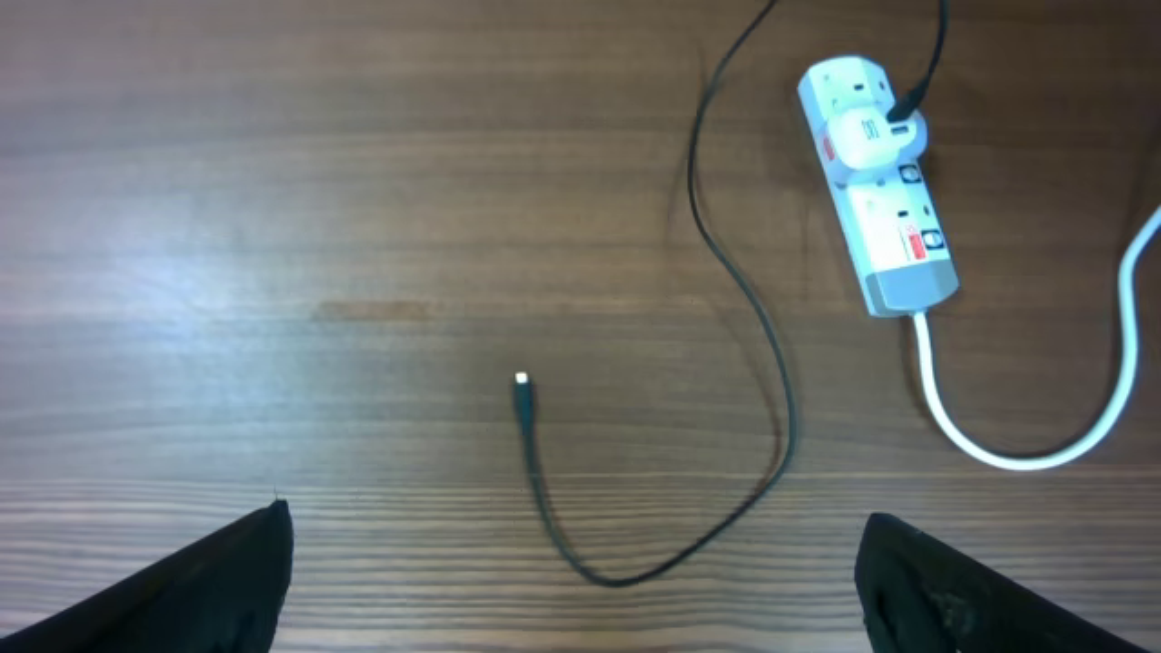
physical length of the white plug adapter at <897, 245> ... 0.206 metres
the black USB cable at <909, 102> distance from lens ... 0.399 metres
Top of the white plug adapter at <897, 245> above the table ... 0.060 metres
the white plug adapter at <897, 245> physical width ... 0.067 metres
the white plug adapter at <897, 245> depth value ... 0.434 metres
